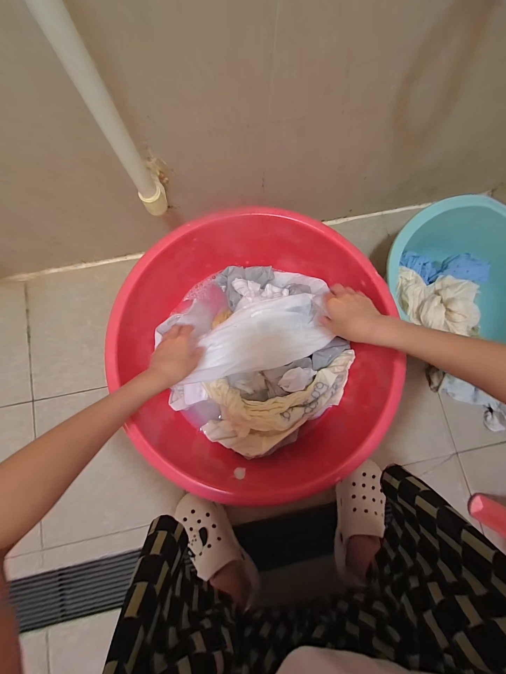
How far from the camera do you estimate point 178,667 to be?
24.3 cm

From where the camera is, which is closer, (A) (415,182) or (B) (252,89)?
(B) (252,89)

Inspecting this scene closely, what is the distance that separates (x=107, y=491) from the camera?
57.6 cm

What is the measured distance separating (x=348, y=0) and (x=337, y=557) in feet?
2.889

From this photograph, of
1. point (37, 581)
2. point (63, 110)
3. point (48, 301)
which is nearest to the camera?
point (63, 110)

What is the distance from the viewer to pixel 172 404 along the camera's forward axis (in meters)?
0.546

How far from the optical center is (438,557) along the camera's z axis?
0.326 meters

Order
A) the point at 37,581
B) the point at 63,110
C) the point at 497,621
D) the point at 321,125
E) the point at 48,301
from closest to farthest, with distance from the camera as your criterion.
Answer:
1. the point at 497,621
2. the point at 63,110
3. the point at 321,125
4. the point at 37,581
5. the point at 48,301

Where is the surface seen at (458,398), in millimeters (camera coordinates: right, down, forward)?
(492, 147, 610)

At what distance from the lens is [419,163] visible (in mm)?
544

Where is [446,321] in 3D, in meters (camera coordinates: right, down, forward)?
(0.358, -0.029, 0.473)

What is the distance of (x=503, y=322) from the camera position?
22.89 inches

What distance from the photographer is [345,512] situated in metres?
0.540

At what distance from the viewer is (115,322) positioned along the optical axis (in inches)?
16.86

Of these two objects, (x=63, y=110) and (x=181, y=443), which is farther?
(x=181, y=443)

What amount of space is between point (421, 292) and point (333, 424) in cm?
33.0

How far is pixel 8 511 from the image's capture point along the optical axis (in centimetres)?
22.0

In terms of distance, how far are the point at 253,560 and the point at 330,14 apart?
35.03 inches

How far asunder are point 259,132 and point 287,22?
12.9cm

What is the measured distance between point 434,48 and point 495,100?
0.638ft

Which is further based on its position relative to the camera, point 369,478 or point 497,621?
point 369,478

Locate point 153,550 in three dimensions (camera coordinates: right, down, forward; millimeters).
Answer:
(-128, 276, 329)

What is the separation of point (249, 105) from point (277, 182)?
16.3 centimetres
